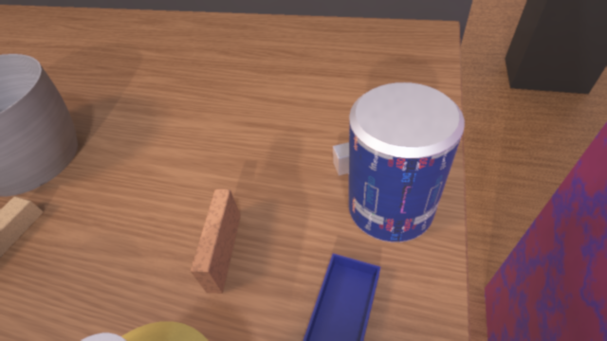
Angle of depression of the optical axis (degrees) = 49
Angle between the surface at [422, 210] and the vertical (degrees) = 0
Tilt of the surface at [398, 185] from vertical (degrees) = 0
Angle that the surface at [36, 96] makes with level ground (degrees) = 89
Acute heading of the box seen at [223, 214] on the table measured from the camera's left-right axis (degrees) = 86
